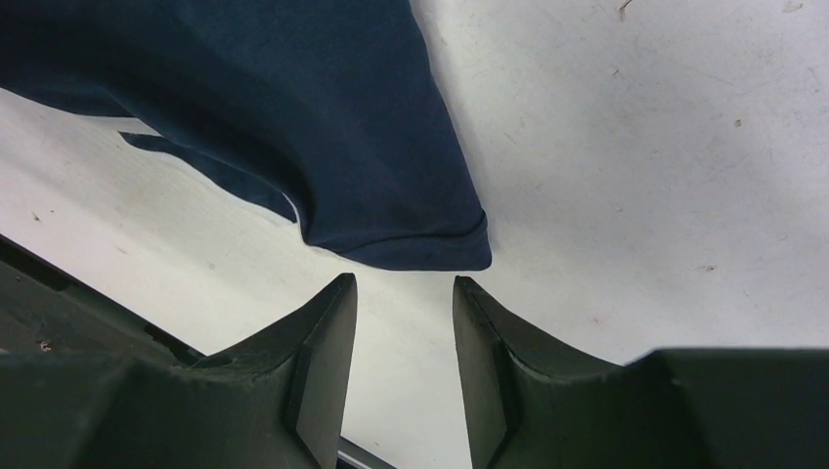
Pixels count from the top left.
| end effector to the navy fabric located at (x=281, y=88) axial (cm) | 6.1 |
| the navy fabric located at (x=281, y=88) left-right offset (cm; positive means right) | -4.5 |
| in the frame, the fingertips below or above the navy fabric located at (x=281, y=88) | below |
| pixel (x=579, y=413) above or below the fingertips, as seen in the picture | below |
